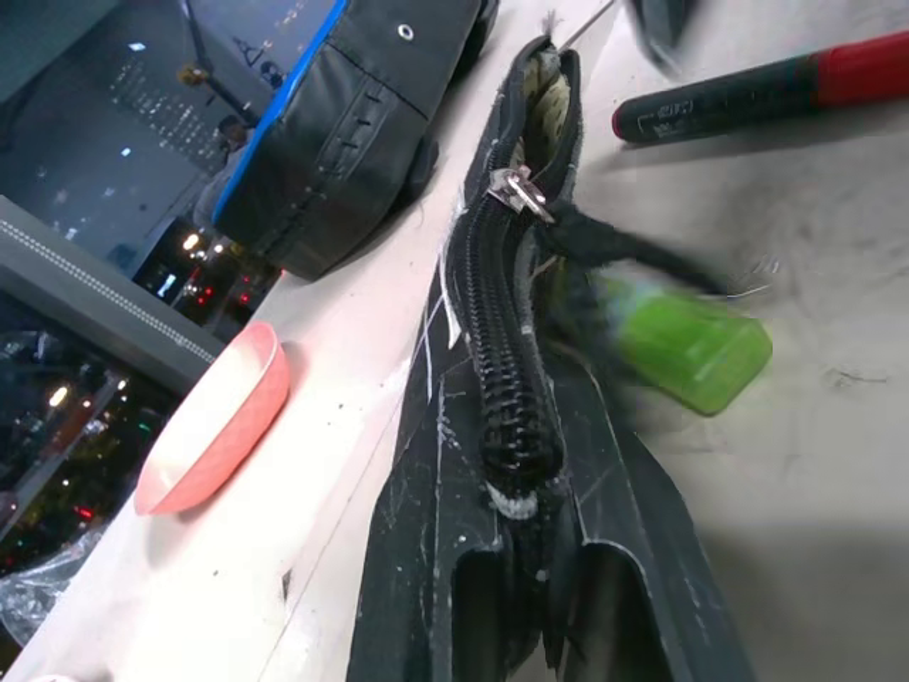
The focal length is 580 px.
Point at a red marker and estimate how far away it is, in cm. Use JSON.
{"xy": [737, 95], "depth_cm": 18.9}
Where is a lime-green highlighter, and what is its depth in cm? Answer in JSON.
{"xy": [689, 337], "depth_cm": 13.9}
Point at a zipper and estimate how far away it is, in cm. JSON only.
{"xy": [502, 306], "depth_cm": 7.8}
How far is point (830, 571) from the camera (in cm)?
10.0
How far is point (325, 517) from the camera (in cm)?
25.0
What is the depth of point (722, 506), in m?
0.121
